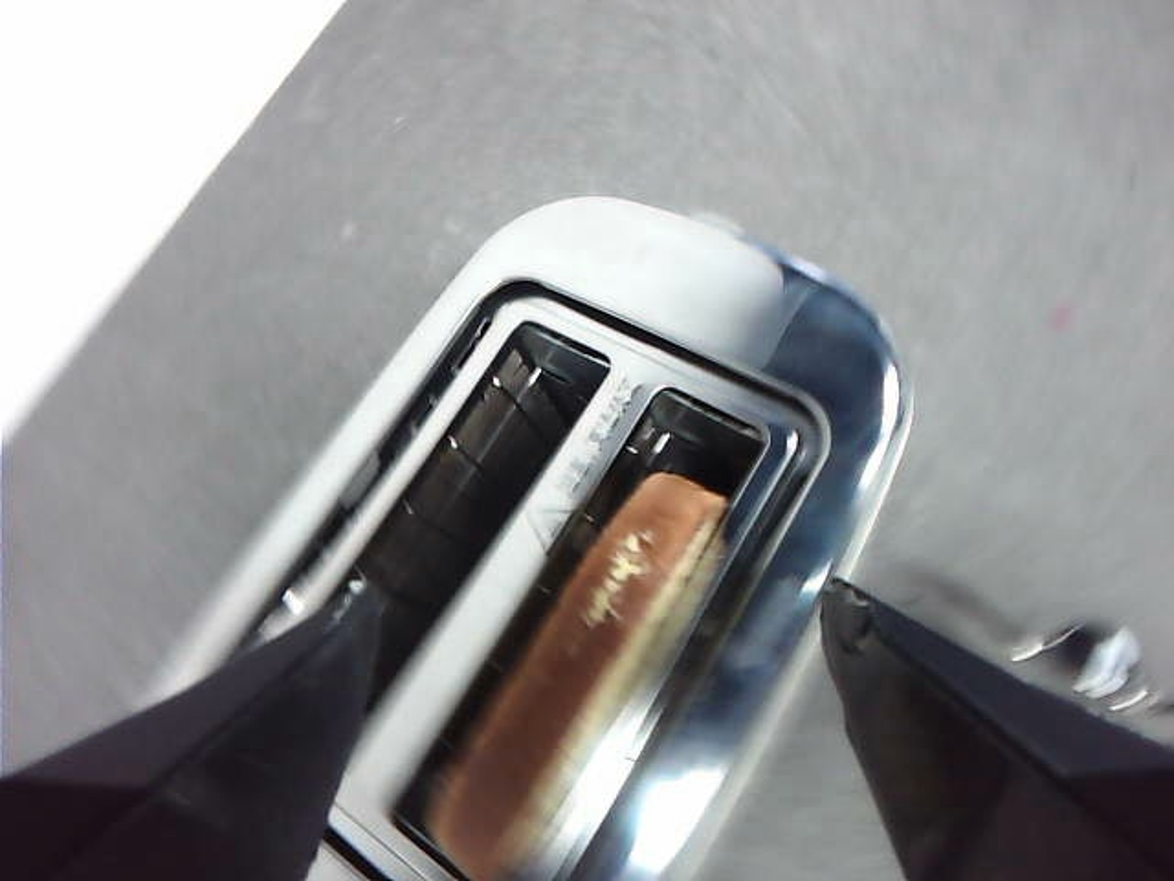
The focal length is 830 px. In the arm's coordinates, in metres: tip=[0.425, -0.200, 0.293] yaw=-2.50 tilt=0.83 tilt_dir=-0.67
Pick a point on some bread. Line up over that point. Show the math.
Bread: at (597, 659)
Spot straight below the gripper: (695, 693)
Offset right in the image ≈ -0.013 m
Offset up in the image ≈ 0.001 m
Image right, in the arm's axes = (cos(yaw), sin(yaw)) = (cos(-2.50), sin(-2.50)) = (-0.801, -0.598)
Image up, in the arm's axes = (-sin(yaw), cos(yaw)) = (0.598, -0.801)
Move = offset right * image right + offset up * image up = -0.013 * (-0.801, -0.598) + 0.001 * (0.598, -0.801) = (0.011, 0.007) m
Goal = tip + move = (0.425, -0.200) + (0.011, 0.007) = (0.436, -0.193) m
Distance to move = sqrt(0.011^2 + 0.007^2) = 0.013 m
Lined up before moving (within 0.02 m)? 0.013 < 0.02, so yes
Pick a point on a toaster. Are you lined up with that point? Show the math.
Toaster: at (644, 276)
Spot straight below the gripper: (695, 693)
Offset right in the image ≈ -0.009 m
Offset up in the image ≈ 0.129 m
Image right, in the arm's axes = (cos(yaw), sin(yaw)) = (cos(-2.50), sin(-2.50)) = (-0.801, -0.598)
Image up, in the arm's axes = (-sin(yaw), cos(yaw)) = (0.598, -0.801)
Move = offset right * image right + offset up * image up = -0.009 * (-0.801, -0.598) + 0.129 * (0.598, -0.801) = (0.084, -0.098) m
Goal = tip + move = (0.425, -0.200) + (0.084, -0.098) = (0.509, -0.298) m
Distance to move = sqrt(0.084^2 + (-0.098)^2) = 0.129 m
Lined up (within 0.02 m)? 0.129 >= 0.02, so no
